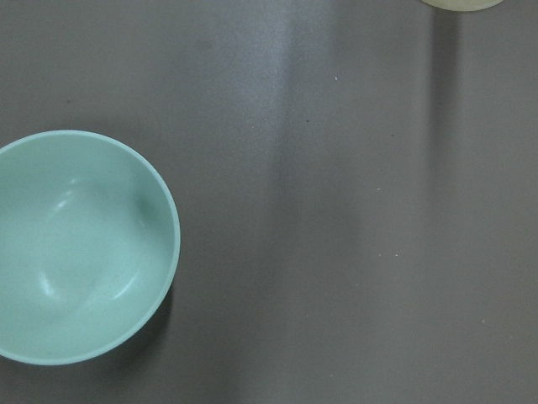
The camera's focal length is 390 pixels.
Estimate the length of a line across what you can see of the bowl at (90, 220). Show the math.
Real size ≈ 13.1 cm
Opposite edges: (89, 132), (89, 358)
Size in pixels = 358 - 132 = 226 px
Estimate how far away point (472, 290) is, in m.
0.299
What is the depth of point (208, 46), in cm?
31.3
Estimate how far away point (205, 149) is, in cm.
30.0
